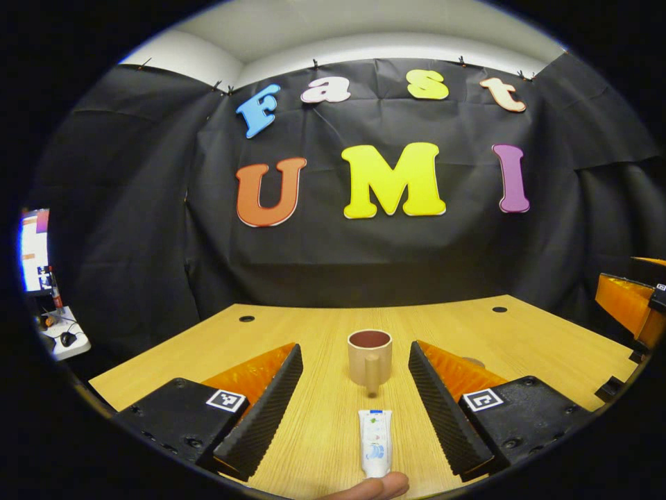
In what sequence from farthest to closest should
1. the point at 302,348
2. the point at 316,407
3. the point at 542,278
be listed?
the point at 542,278 → the point at 302,348 → the point at 316,407

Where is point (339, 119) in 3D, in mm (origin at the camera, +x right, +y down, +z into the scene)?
(9, -562, 712)

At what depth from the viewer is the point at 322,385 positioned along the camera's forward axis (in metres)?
0.308

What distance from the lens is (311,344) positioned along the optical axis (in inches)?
18.28

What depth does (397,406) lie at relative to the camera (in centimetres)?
23.5

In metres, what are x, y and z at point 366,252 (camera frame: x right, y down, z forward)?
(0.106, 0.009, 0.693)

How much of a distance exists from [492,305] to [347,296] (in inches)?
19.77

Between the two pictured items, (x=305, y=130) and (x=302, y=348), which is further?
(x=305, y=130)

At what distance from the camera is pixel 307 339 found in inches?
19.28

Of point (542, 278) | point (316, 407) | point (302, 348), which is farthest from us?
point (542, 278)

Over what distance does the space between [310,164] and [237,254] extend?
452 mm

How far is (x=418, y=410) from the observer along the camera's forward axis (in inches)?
8.49

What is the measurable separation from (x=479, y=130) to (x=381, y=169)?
0.447 meters

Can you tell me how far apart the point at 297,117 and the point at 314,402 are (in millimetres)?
1012

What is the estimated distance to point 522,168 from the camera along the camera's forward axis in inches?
21.20

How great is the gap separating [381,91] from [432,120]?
10.45 inches

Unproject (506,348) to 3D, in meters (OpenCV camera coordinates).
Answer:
(0.362, 0.241, 0.321)

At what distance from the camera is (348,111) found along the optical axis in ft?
2.305

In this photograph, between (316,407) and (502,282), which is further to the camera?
(502,282)

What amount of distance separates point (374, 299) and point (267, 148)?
30.34 inches

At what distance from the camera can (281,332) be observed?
0.529m

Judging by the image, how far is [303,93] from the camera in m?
0.745

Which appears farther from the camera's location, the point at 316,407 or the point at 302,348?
the point at 302,348
